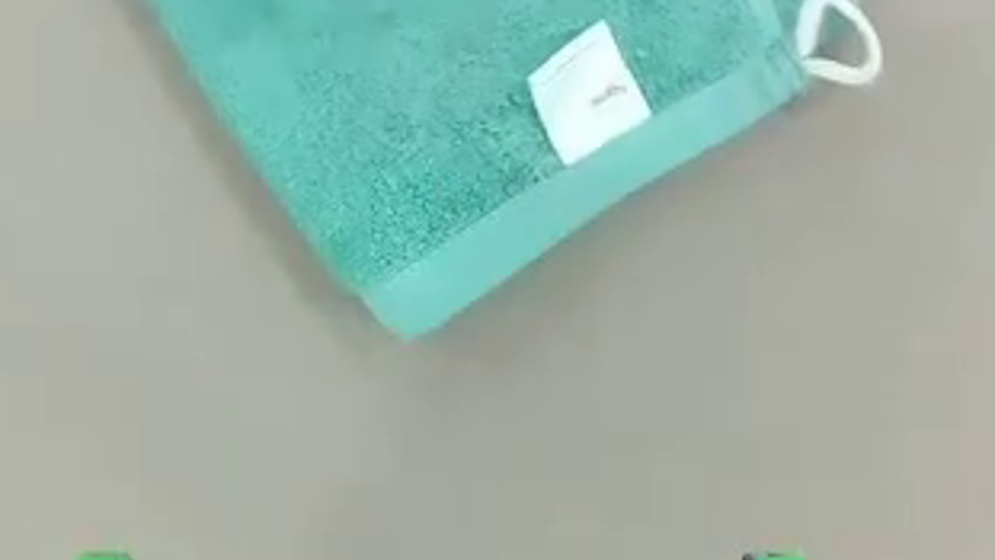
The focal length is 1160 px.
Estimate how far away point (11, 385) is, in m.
0.337
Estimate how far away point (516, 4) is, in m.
0.327
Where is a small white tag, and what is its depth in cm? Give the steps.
Pixel: (583, 91)
Edges: (563, 49), (607, 138)
Size in the image = sqrt((607 - 563)**2 + (138 - 49)**2) = 99 px
Real size ~ 3.0 cm
Depth = focal length * real size / size in the image = 1160 * 3.0 / 99 = 35.2 cm
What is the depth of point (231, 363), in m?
0.344
